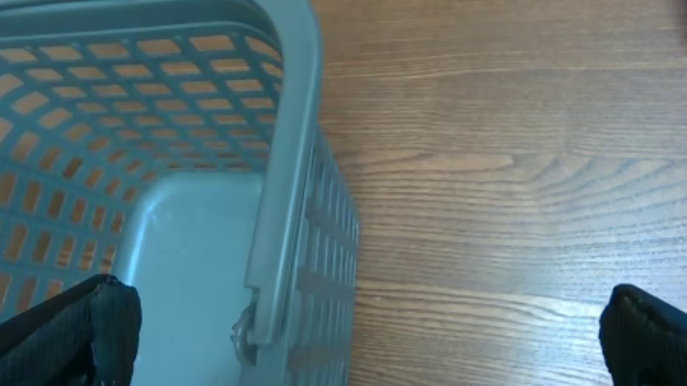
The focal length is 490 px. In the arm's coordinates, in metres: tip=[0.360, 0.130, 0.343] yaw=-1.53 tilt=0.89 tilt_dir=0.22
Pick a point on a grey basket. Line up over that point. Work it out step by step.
Grey basket: at (282, 117)
Going straight down, the gripper lands at: (452, 339)
Error right in the picture ≈ -0.049 m
Error up in the picture ≈ 0.077 m
Picture right, in the arm's axes = (cos(yaw), sin(yaw)) = (cos(-1.53), sin(-1.53)) = (0.041, -0.999)
Picture up, in the arm's axes = (-sin(yaw), cos(yaw)) = (0.999, 0.041)
Move = error right · picture right + error up · picture up = -0.049 · (0.041, -0.999) + 0.077 · (0.999, 0.041) = (0.075, 0.052) m
Goal = tip + move = (0.360, 0.130) + (0.075, 0.052) = (0.435, 0.182) m
Distance to move = √(0.075² + 0.052²) = 0.091 m
Lined up to begin with (within 0.02 m)? 0.091 ≥ 0.02, so no
